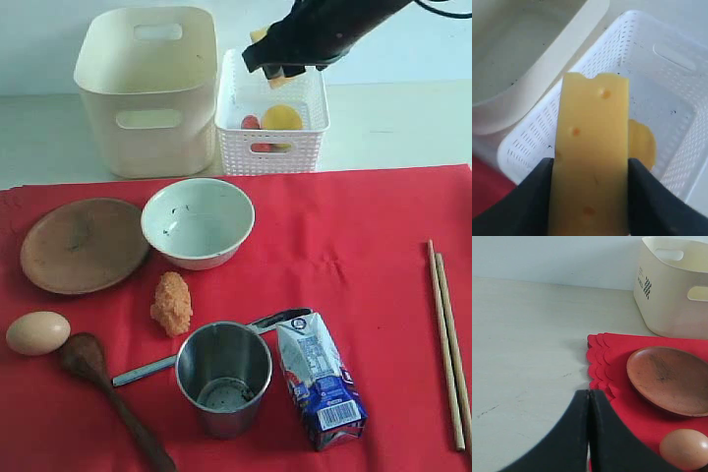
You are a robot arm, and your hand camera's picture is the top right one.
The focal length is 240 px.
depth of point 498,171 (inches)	10.7
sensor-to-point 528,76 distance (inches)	6.8
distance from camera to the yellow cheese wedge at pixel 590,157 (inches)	4.0
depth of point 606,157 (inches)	4.0
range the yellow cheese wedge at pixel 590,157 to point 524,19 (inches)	12.7
